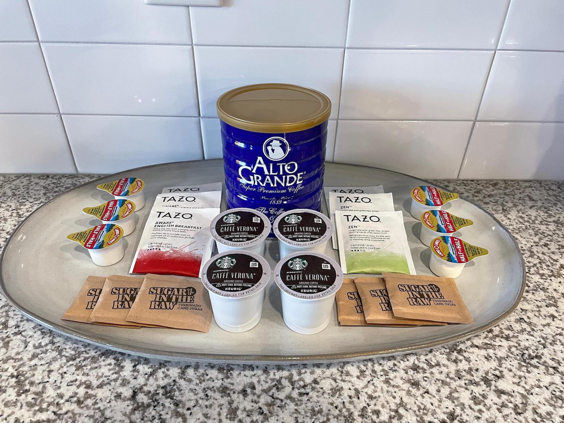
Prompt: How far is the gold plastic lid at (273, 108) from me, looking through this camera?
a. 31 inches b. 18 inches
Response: b.

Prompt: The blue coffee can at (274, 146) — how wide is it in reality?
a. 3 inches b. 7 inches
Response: a.

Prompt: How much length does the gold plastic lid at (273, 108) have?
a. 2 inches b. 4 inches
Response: b.

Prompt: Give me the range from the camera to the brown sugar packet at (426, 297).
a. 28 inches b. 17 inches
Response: b.

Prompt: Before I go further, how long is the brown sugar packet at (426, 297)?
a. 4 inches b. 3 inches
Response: b.

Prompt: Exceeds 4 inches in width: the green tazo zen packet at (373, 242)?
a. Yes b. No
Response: b.

